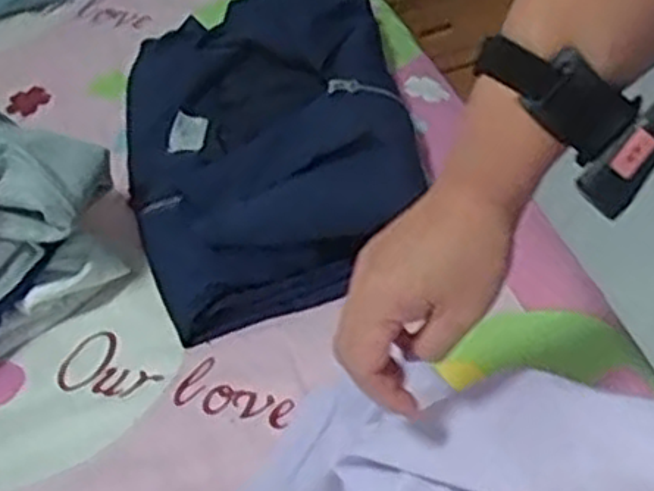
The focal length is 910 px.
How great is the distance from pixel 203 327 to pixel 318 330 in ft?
0.30

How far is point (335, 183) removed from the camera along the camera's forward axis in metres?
0.76

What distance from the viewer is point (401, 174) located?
80.7 cm

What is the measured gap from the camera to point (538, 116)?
0.45 meters

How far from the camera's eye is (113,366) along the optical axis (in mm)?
755

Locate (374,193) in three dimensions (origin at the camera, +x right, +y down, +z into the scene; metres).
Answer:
(0.042, -0.044, 0.787)

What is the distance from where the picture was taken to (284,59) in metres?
0.87

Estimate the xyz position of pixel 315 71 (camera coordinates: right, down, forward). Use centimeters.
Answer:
(-0.8, -15.8, 85.7)

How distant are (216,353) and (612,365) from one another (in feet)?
1.04

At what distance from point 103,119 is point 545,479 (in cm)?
68.2

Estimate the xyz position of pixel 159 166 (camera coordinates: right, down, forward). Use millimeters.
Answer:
(-151, -70, 862)

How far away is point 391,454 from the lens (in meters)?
0.57

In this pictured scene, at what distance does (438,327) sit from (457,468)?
96 mm

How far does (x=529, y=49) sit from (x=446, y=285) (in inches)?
4.87

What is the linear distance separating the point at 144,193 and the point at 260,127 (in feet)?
0.43

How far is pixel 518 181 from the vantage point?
459mm

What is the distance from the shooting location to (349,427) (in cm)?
65.3

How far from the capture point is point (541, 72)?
0.44 metres
